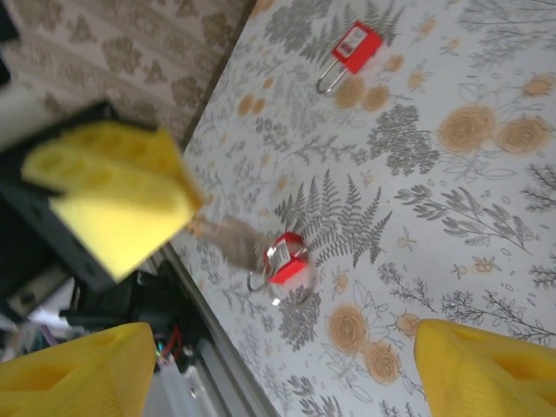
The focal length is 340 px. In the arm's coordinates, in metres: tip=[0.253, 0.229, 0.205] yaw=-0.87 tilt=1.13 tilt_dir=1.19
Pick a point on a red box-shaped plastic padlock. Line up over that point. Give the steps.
Red box-shaped plastic padlock: pixel (290, 258)
Spot straight below the gripper: (499, 359)
Error right in the picture: about -0.157 m
Error up in the picture: about 0.104 m
Picture right, in the arm's axes = (cos(yaw), sin(yaw)) = (cos(-0.87), sin(-0.87)) = (0.645, -0.764)
Picture up, in the arm's axes = (-sin(yaw), cos(yaw)) = (0.764, 0.645)
Move = error right * picture right + error up * picture up = -0.157 * (0.645, -0.764) + 0.104 * (0.764, 0.645) = (-0.022, 0.187) m
New position = tip + move = (0.253, 0.229) + (-0.022, 0.187) = (0.231, 0.416) m
Distance to move = sqrt((-0.022)^2 + 0.187^2) = 0.188 m
Lined up already (within 0.02 m)? 0.188 >= 0.02, so no
